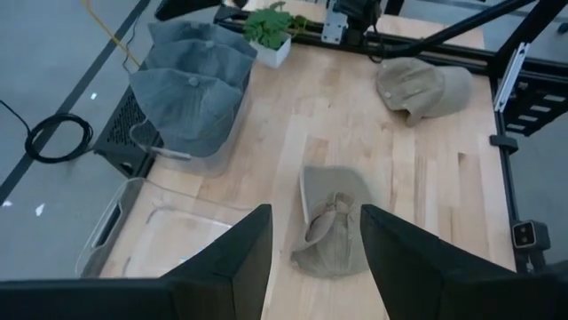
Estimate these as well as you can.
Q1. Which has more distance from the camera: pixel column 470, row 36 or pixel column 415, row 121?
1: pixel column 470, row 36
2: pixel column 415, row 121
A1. 1

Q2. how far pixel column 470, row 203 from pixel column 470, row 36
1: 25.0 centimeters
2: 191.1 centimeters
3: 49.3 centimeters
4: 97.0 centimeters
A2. 3

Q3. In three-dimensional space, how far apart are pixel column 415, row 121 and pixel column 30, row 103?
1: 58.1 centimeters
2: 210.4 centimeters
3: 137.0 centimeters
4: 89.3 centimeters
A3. 2

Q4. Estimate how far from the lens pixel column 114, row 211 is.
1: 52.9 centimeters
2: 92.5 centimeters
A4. 1

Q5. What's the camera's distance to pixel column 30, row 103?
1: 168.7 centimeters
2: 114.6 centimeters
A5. 1

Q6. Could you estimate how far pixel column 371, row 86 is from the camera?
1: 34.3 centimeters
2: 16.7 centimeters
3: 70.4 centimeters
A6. 3

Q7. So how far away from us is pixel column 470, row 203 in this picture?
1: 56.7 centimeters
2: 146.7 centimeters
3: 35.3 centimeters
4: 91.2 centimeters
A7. 1

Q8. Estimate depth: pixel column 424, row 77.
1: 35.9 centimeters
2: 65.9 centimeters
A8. 2

